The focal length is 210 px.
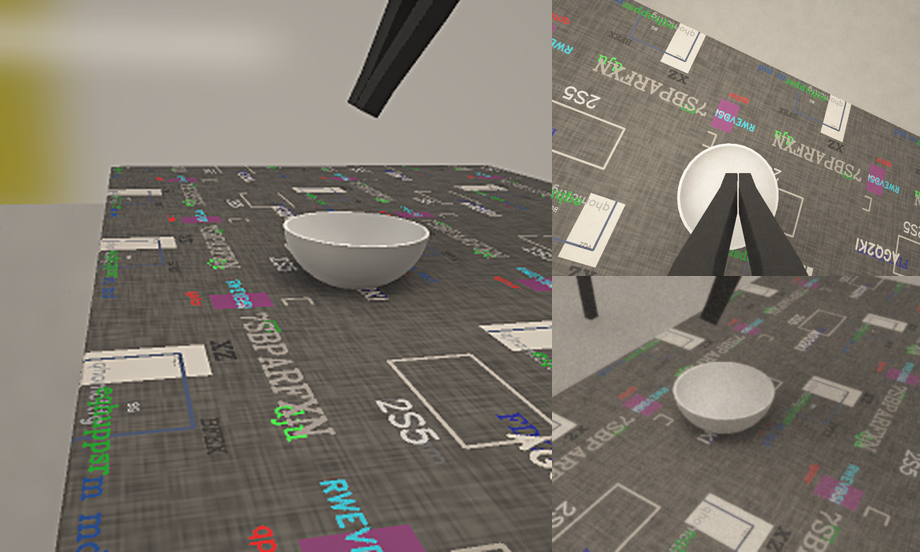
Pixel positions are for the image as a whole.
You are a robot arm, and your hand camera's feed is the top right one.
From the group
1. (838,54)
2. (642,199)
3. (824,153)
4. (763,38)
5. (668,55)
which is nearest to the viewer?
(642,199)

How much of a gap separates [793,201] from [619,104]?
288mm

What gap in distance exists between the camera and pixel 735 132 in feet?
1.046

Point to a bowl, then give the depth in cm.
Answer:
[710,179], 29.4 cm

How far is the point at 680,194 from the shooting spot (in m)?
0.243

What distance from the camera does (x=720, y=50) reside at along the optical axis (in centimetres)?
33.9

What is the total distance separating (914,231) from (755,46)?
1269 mm

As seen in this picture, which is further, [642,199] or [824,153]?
[824,153]

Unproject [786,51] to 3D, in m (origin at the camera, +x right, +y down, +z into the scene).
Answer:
(0.338, -0.581, 1.407)

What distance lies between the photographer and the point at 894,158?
375 millimetres

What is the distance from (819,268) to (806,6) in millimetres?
1713

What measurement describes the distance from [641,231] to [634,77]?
8.30 inches

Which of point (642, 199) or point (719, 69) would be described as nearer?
point (642, 199)

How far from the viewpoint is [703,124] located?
1.020 ft

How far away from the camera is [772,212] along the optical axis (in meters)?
0.263

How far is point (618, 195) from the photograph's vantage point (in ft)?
0.884

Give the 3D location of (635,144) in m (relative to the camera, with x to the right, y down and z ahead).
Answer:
(-0.136, 0.009, 0.285)

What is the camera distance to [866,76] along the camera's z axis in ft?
4.983
